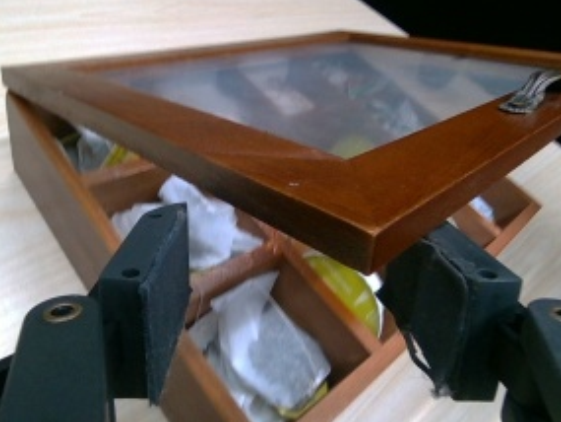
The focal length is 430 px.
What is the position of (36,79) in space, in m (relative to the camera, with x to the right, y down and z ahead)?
(-0.104, -0.056, 0.175)

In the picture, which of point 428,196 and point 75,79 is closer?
point 428,196

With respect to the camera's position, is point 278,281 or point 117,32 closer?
point 278,281

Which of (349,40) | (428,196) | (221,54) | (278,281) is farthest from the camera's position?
(349,40)

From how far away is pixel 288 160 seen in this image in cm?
8.9

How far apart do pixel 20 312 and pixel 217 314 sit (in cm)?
8.9

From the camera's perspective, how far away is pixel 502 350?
7.2 centimetres

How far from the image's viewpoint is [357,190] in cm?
7.7

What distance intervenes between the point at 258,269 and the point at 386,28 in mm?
508

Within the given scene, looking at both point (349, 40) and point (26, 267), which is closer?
point (26, 267)

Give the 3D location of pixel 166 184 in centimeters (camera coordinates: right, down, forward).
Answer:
(-5.3, -1.2, 19.5)

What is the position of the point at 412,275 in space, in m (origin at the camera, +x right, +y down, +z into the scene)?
(0.026, 0.013, 0.088)

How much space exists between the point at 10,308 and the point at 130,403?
66 mm

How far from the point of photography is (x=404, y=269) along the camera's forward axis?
0.09 metres

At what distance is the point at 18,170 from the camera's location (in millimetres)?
214

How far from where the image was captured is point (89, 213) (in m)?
0.16

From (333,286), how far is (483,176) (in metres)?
0.11

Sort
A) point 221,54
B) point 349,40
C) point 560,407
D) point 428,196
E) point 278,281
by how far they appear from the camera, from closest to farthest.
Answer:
point 560,407 → point 428,196 → point 278,281 → point 221,54 → point 349,40

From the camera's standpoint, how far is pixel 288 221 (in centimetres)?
7.7

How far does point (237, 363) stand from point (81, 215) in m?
0.09

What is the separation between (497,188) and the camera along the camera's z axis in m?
0.30

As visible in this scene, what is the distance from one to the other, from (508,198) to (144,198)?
9.48 inches

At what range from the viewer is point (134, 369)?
0.235 feet
